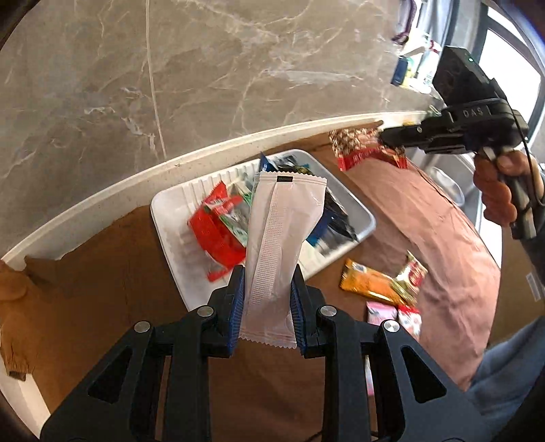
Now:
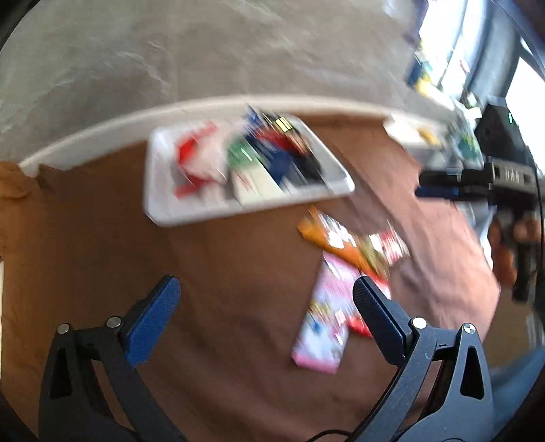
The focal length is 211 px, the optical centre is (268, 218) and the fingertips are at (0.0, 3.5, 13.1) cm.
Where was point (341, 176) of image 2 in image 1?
[367, 221]
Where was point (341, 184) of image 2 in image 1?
[368, 229]
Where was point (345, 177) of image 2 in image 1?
[371, 221]
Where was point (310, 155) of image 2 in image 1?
[332, 203]
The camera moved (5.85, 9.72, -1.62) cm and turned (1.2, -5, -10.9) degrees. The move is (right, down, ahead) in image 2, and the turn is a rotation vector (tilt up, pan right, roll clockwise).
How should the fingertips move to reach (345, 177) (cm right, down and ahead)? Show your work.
Same point in image 1: (371, 221)
Lens distortion: small
Corrected for the turn = (371, 221) rotated by (-1.2, 5, 10.9) degrees = (392, 248)
Shift in y = 248 - 177 = 71 px
Pixels from centre = 248 - 218 = 30 px
Depth = (focal length * move down - pixels from centre * move ahead) / shift = (211 * 9.72 - 30 * (-1.62)) / 71 = (2050.92 - (-48.6)) / 71 = 2099.52 / 71 = 29.6 cm
Right of the camera ~ 11.6 cm
Down from the camera ~ -6.0 cm
Offset = (right, down, depth) - fingertips = (11.6, -6.0, 29.6) - (0.0, 3.5, 13.1) = (11.6, -9.5, 16.5) cm
Would the fingertips close on that exact spot? no
